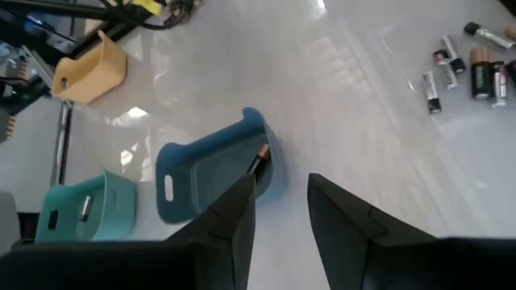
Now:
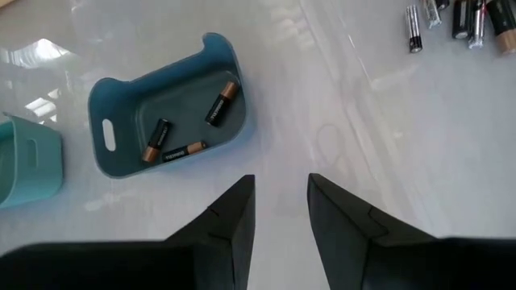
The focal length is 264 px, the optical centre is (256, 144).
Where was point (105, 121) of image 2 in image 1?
[167, 176]
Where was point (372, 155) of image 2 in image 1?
[397, 212]
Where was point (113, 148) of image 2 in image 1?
[171, 199]
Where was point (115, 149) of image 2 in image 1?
[172, 200]
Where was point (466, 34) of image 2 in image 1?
[486, 94]
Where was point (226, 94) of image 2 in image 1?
[262, 154]
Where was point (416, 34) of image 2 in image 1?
[434, 97]
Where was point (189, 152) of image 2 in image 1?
hidden
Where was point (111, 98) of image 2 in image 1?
[173, 158]
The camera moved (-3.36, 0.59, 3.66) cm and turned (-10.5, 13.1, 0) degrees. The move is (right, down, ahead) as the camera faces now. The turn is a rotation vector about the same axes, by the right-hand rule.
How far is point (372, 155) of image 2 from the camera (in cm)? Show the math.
Same point in image 1: (397, 212)
Lens distortion: small
Without the rotation = (397, 212) rotated by (10.5, -13.1, 0) degrees = (324, 158)
Disparity in x = 324 - 372 = -48 px
Pixels from centre = 324 - 256 = 68 px
Depth = (focal length * move right - pixels from centre * move ahead) / disparity = (264 * (-3.36) - 68 * 3.66) / (-48) = (-887.04 - 248.88) / (-48) = -1135.92 / (-48) = 23.7 cm
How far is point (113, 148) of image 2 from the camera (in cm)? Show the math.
Same point in image 1: (171, 199)
Lens distortion: small
Without the rotation = (171, 199) rotated by (10.5, -13.1, 0) degrees = (101, 153)
Disparity in x = 101 - 113 = -12 px
Pixels from centre = 101 - 256 = -155 px
Depth = (focal length * move right - pixels from centre * move ahead) / disparity = (264 * (-3.36) - (-155) * 3.66) / (-12) = (-887.04 - (-567.3)) / (-12) = -319.74 / (-12) = 26.6 cm
